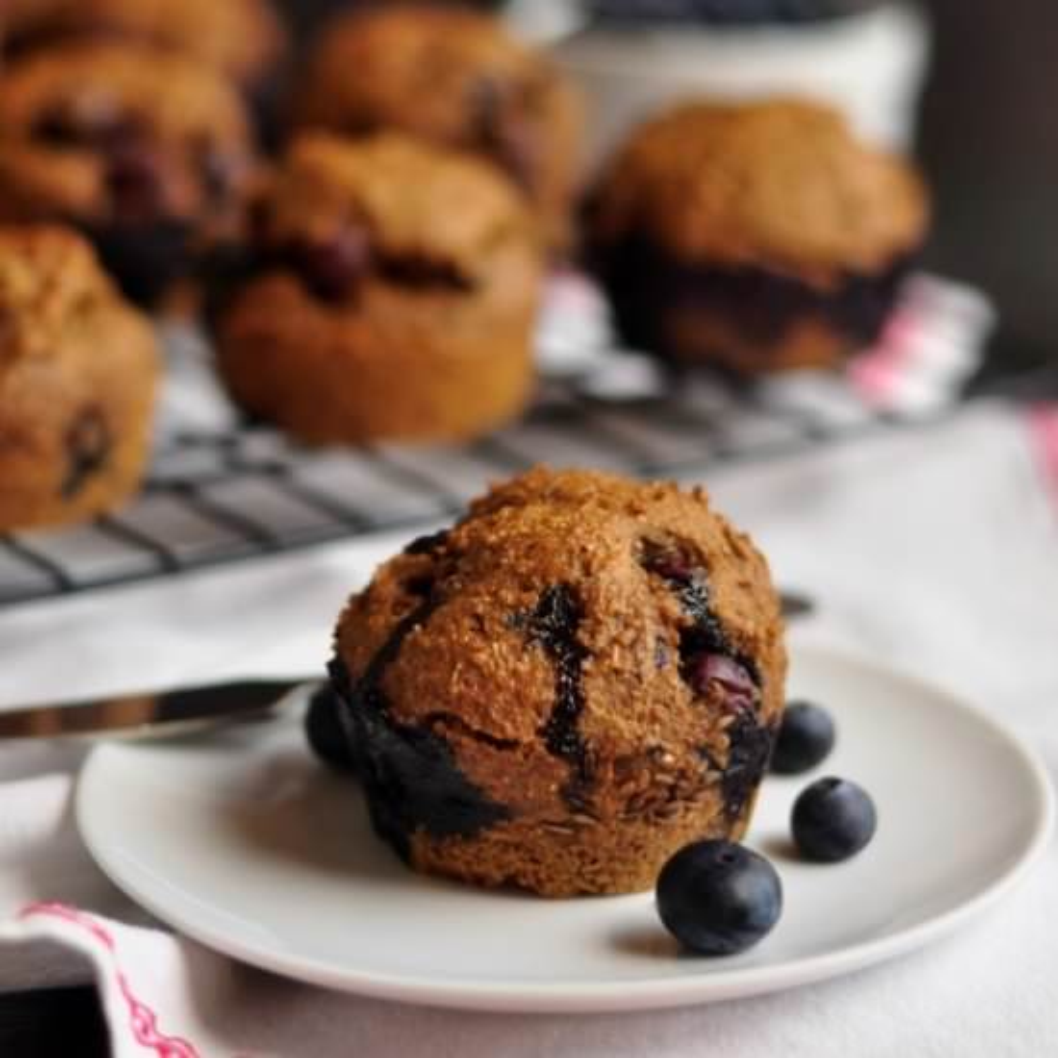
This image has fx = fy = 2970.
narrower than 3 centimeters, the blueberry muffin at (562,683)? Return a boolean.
False
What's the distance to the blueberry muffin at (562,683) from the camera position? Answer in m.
The blueberry muffin at (562,683) sits about 0.432 meters away.
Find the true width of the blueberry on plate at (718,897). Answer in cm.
I'd say 1.7 centimeters.
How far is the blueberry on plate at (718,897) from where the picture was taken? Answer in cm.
About 41.5 centimeters from the camera.
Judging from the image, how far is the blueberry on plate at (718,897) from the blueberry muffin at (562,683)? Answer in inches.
They're about 1.6 inches apart.
